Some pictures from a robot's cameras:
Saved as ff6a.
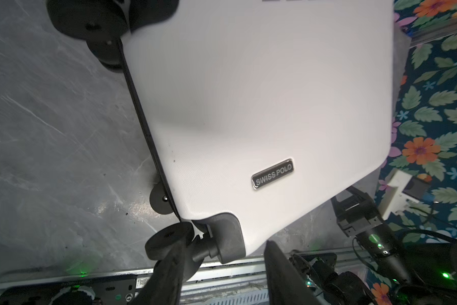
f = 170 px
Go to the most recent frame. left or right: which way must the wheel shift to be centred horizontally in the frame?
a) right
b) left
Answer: a
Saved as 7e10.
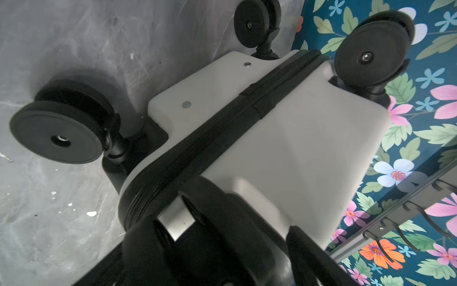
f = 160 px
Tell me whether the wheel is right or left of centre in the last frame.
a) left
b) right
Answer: a
